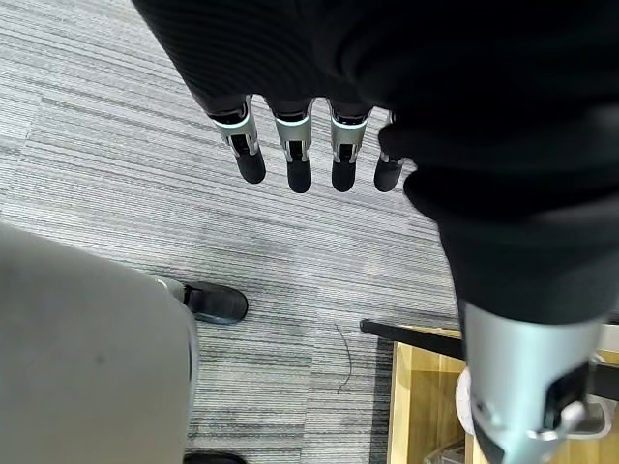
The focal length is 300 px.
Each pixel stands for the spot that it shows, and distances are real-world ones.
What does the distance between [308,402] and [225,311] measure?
0.243 m

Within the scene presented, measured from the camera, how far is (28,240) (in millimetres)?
133

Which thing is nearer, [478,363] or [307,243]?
[478,363]

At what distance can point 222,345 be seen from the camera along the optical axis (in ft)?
1.780

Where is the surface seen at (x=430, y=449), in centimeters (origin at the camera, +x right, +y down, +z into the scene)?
(20.6, 36.2, 54.8)

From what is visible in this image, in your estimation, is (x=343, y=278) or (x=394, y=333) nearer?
(x=394, y=333)

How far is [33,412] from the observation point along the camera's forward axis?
11.0 cm

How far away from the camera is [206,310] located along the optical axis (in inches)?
19.45

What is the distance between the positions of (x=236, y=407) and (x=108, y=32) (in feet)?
2.386

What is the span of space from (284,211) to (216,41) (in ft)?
1.793

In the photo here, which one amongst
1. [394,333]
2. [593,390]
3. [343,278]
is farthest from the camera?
[343,278]

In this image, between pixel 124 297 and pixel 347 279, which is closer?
pixel 124 297

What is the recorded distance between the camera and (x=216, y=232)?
564 mm

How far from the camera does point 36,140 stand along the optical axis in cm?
49.9

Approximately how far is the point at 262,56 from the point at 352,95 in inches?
1.06

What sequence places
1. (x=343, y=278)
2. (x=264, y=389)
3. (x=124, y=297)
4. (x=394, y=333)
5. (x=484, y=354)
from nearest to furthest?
(x=484, y=354), (x=124, y=297), (x=394, y=333), (x=264, y=389), (x=343, y=278)

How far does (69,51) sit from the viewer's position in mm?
533

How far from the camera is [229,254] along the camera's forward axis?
566 millimetres

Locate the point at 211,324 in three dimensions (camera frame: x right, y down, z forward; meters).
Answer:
(-0.187, 0.133, 0.539)

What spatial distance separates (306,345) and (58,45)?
2.304ft

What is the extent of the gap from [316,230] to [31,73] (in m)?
0.565

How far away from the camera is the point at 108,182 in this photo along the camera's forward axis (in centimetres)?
52.3

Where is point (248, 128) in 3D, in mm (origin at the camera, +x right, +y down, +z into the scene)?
(-32, -58, 144)
